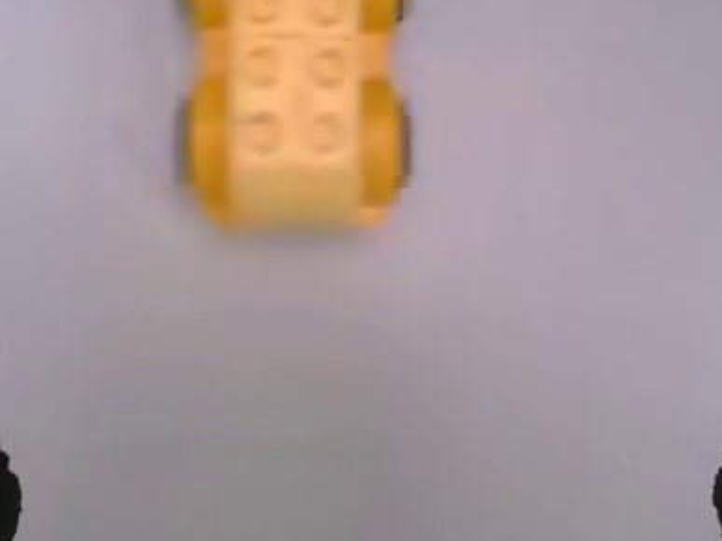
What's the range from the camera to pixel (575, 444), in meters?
That's 0.229 m.
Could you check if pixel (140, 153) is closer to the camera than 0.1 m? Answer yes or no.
No.
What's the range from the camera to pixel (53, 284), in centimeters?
Roughly 20.8 cm from the viewpoint.
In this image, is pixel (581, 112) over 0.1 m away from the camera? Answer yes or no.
Yes.
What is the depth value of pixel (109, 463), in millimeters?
214 mm or so.
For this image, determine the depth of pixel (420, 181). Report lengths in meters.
Maybe 0.218 m.
